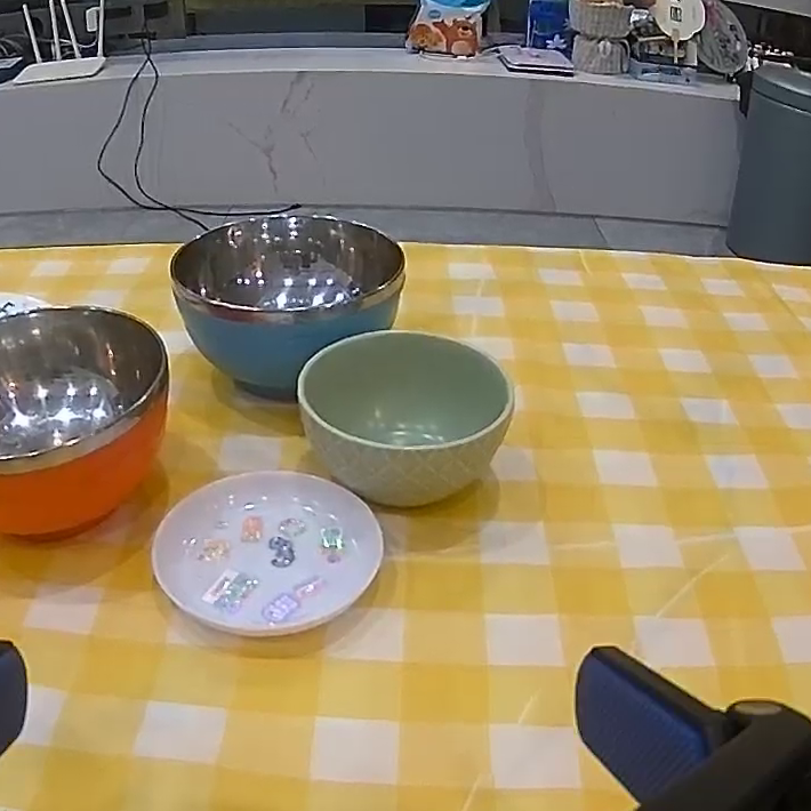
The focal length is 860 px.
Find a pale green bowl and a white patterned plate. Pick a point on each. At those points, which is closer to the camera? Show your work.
Pale green bowl: at (403, 417), depth ≈ 41.6 cm
White patterned plate: at (263, 552), depth ≈ 36.4 cm
Comparison: 36.4 < 41.6
Answer: white patterned plate
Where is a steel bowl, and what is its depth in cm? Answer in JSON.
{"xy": [34, 417], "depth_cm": 39.1}
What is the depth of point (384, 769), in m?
0.280
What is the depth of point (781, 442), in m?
0.421
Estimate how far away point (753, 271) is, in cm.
59.8
